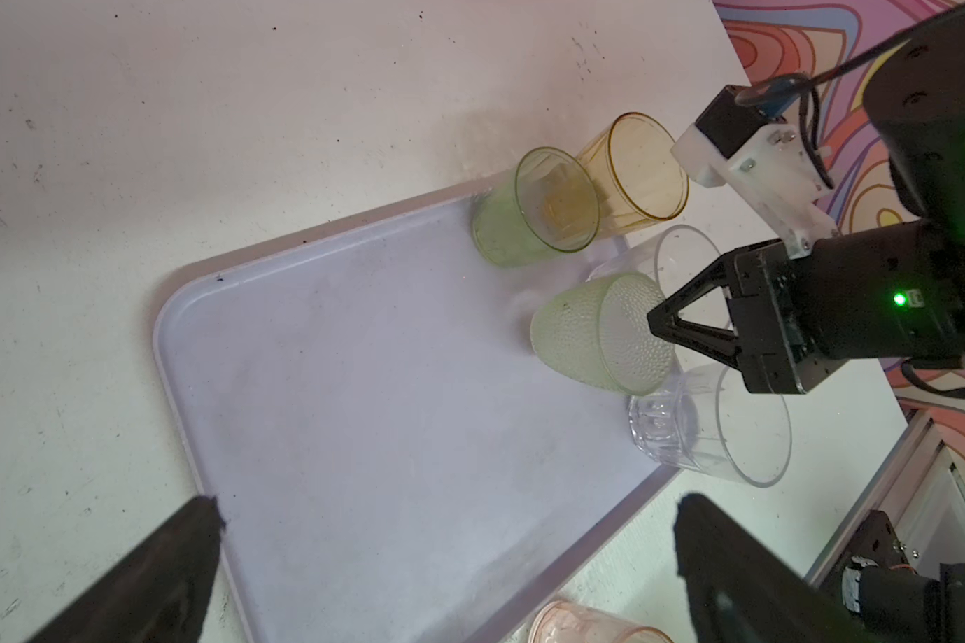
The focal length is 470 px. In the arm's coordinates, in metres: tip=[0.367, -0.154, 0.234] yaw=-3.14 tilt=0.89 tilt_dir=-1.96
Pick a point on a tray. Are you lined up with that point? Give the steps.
Tray: at (422, 477)
Where the gripper would land if lowered vertically: (284, 467)
Offset right in the image ≈ 0.090 m
Offset up in the image ≈ -0.008 m
Image right, in the arm's axes = (cos(yaw), sin(yaw)) = (cos(-3.14), sin(-3.14)) = (-1.000, -0.002)
Image up, in the arm's axes = (-sin(yaw), cos(yaw)) = (0.002, -1.000)
Move = offset right · image right + offset up · image up = 0.090 · (-1.000, -0.002) + (-0.008) · (0.002, -1.000) = (-0.090, 0.008) m
Goal = tip + move = (0.367, -0.154) + (-0.090, 0.008) = (0.277, -0.146) m
Length of the move = √((-0.090)² + 0.008²) = 0.090 m
Lined up (within 0.02 m)? 0.090 ≥ 0.02, so no
